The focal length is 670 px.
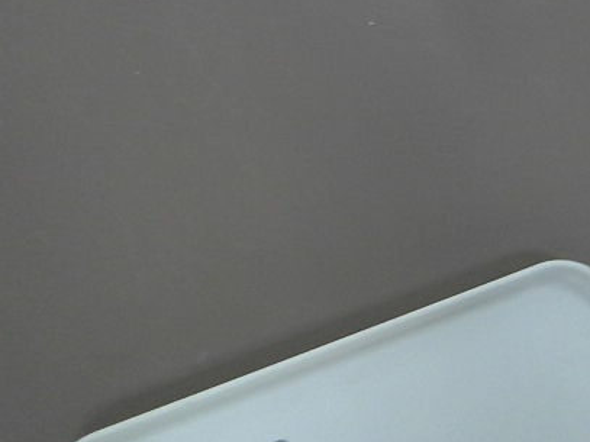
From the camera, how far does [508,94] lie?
36.4cm

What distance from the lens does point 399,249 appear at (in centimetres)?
35.5

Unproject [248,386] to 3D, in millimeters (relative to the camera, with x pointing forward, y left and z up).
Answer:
(342, 23, -82)

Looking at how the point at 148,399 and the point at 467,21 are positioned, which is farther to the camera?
the point at 467,21

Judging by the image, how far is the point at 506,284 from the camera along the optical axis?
352mm

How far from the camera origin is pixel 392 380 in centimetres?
34.8

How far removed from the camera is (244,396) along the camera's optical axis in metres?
0.344

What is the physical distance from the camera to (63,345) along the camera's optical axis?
34.4 centimetres

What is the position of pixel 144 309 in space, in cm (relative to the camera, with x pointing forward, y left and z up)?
(34.7, 7.5, -4.4)

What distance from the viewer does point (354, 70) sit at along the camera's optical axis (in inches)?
14.22

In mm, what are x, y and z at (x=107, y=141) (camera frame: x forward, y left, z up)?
(353, 96, 41)

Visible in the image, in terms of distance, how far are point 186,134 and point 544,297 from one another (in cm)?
20.8

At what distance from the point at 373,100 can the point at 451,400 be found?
0.162 metres

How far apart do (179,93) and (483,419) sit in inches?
9.11

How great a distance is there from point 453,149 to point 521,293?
0.278 ft

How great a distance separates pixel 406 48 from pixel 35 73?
19.6 cm

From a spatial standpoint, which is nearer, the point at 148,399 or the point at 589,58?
the point at 148,399

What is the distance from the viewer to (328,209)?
35.5cm

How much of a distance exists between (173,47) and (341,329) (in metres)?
0.173

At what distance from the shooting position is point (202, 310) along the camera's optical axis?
34.8 cm
